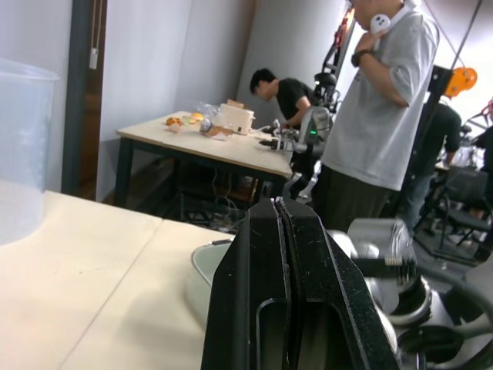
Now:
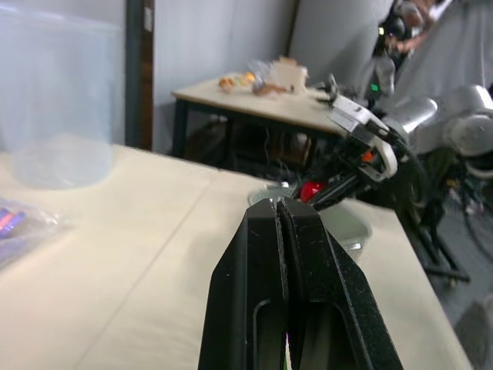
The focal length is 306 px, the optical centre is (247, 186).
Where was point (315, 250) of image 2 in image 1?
on the gripper
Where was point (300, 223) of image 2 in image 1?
on the gripper
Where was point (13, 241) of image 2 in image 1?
out of view
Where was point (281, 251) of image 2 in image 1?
on the gripper
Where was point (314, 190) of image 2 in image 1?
hidden
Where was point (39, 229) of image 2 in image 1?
out of view
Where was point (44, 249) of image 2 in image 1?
out of view
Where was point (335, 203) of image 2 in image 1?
hidden
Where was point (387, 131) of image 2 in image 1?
moved
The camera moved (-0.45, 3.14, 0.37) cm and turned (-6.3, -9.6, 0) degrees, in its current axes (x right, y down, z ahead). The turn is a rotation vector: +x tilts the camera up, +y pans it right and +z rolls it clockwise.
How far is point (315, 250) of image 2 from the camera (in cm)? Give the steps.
Same point in image 1: it moves with the camera, so can't triangulate
Estimated depth ≈ 6.6 cm
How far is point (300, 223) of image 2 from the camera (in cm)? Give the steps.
Same point in image 1: it moves with the camera, so can't triangulate
Estimated depth ≈ 7.4 cm
